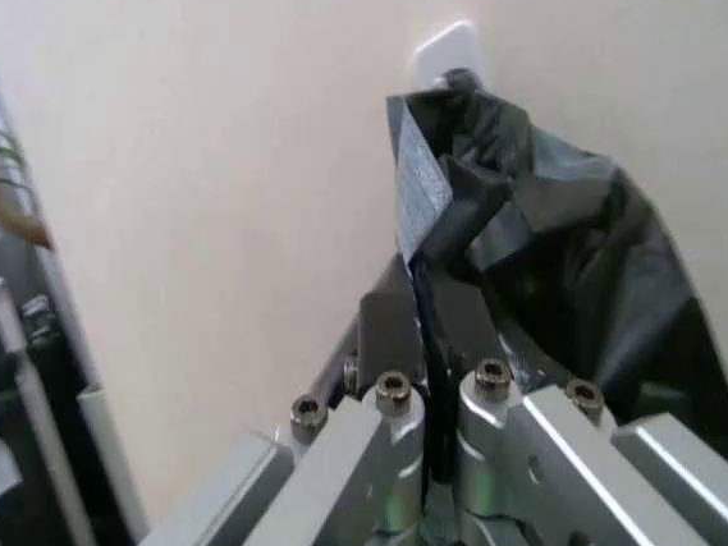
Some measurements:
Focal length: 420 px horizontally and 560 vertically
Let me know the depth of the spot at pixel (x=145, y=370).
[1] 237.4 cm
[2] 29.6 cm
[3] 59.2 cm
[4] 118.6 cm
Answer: [3]
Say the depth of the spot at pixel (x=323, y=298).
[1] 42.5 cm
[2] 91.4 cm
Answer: [1]
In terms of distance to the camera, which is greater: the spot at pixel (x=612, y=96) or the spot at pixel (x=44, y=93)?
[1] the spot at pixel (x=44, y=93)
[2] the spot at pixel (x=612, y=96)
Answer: [1]
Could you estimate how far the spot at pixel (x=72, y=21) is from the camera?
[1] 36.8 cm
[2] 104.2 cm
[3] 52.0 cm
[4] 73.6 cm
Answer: [3]
